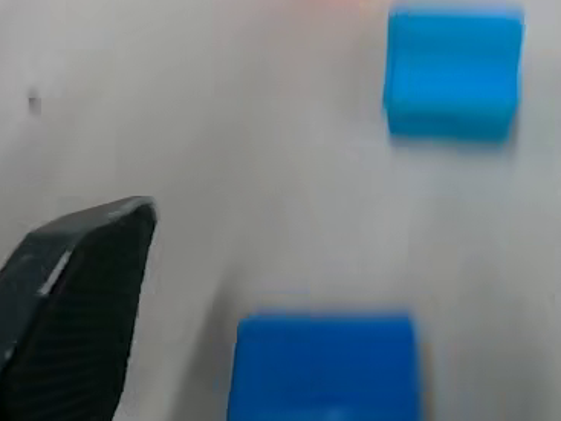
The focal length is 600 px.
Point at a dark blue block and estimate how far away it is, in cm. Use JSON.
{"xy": [326, 404], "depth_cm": 9.4}
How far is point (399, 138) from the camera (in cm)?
14.4
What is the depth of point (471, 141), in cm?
14.0
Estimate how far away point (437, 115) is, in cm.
13.8
